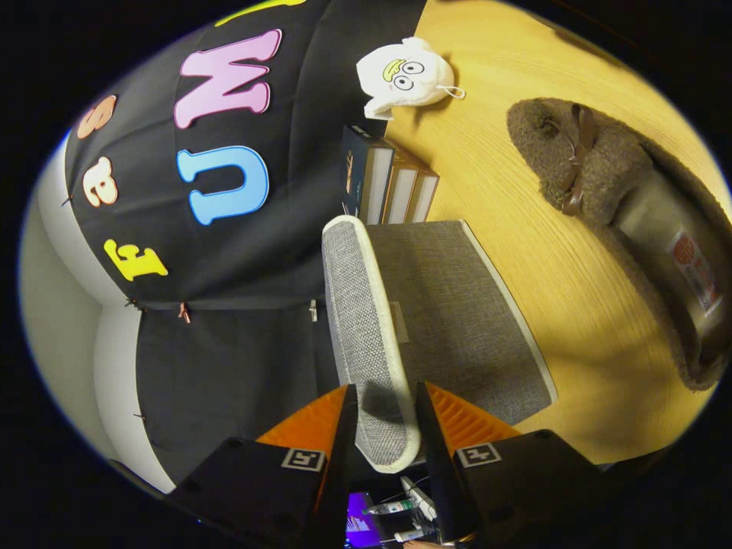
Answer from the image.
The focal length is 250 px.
Question: I need to know which of point (316, 258) and point (284, 206) is farther from the camera.
Answer: point (316, 258)

Question: I need to know which of point (567, 364) and point (237, 213) is farther from the camera.
Answer: point (237, 213)

Question: I need to know which of point (516, 213) and point (242, 151) is farther from the camera.
Answer: point (242, 151)

Question: what is distance of point (550, 261) to the camera
(Unit: millimeters) Roughly is fine.
Answer: around 188 millimeters

